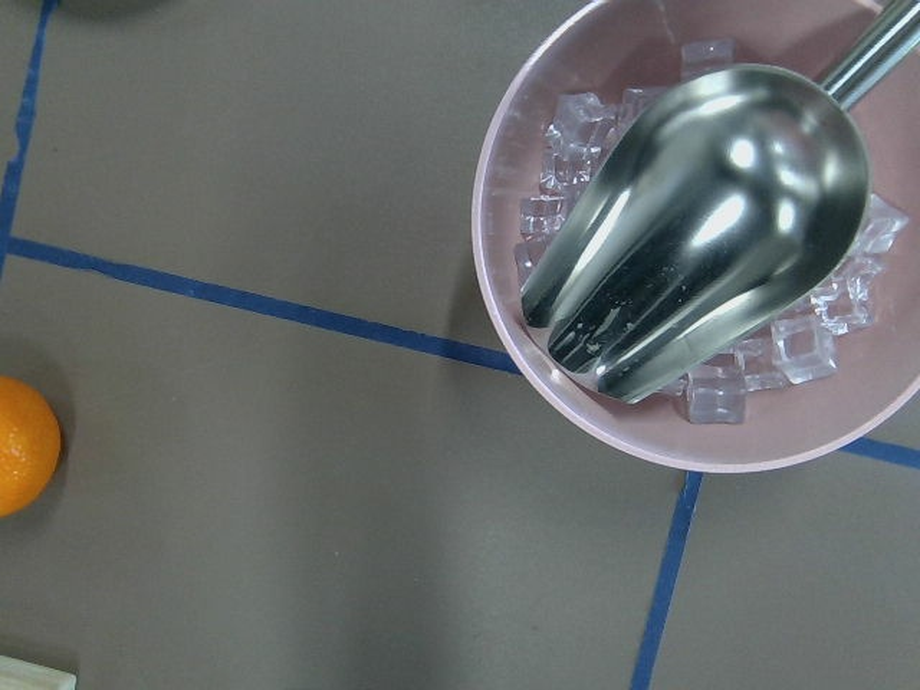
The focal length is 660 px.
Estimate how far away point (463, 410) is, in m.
0.36
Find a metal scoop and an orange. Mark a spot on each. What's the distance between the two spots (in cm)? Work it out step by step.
Metal scoop: pixel (723, 207), depth ≈ 27.3 cm
Orange: pixel (30, 430), depth ≈ 34.2 cm
Gap across the image ≈ 34.4 cm
Depth gap = 34.2 - 27.3 = 6.9 cm
Distance = √(gap across the image² + depth gap²) = √(34.4² + 6.9²) = 35.1 cm
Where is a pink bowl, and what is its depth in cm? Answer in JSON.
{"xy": [621, 43], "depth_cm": 29.0}
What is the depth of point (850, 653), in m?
0.36
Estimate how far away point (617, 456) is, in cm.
36.2
